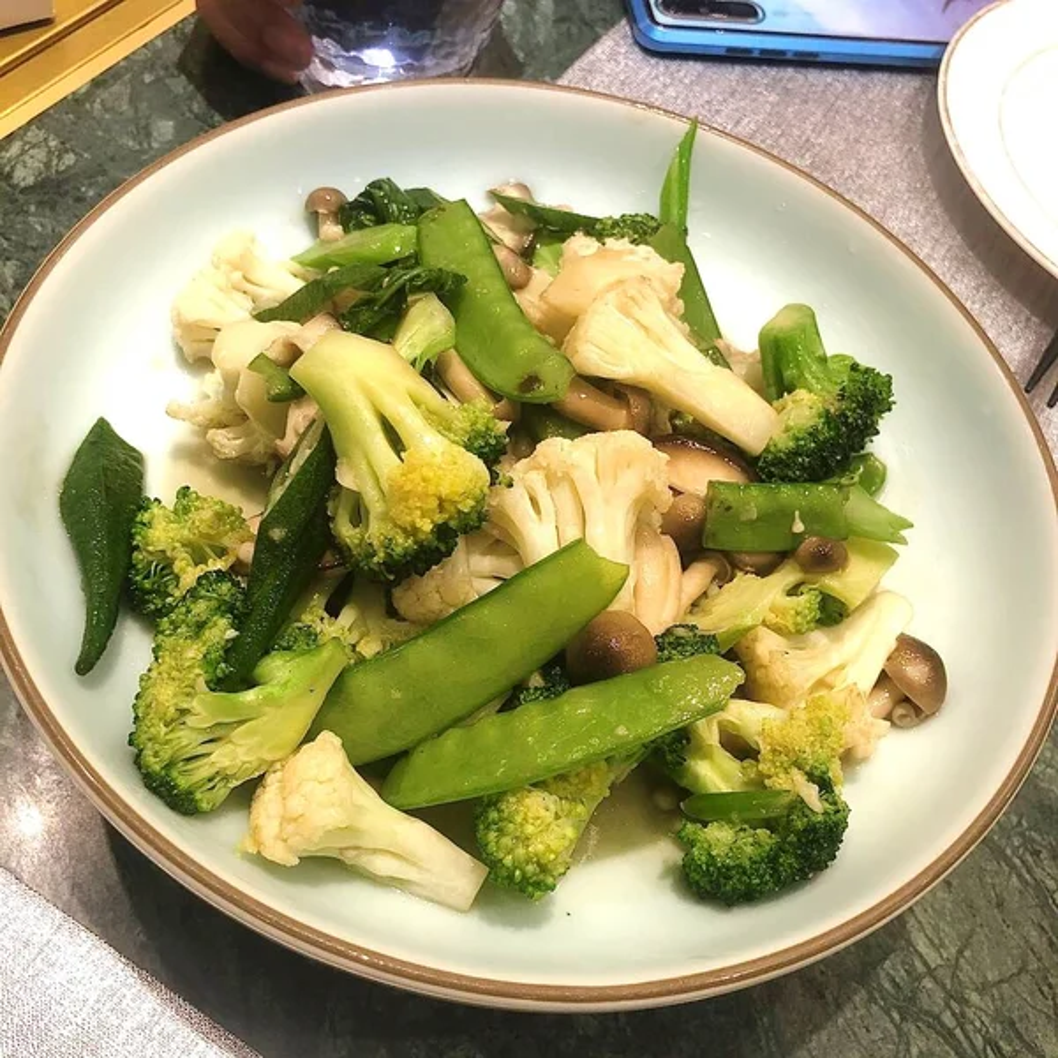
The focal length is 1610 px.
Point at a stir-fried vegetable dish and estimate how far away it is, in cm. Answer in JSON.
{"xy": [506, 551], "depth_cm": 40.8}
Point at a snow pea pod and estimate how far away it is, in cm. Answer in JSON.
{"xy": [563, 732], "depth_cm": 37.2}
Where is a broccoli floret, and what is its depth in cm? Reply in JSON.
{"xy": [397, 455], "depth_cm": 38.2}
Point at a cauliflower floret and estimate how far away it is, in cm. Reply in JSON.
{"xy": [355, 827], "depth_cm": 36.2}
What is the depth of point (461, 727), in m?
0.379
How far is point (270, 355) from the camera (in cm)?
41.5
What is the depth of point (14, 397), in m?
0.405
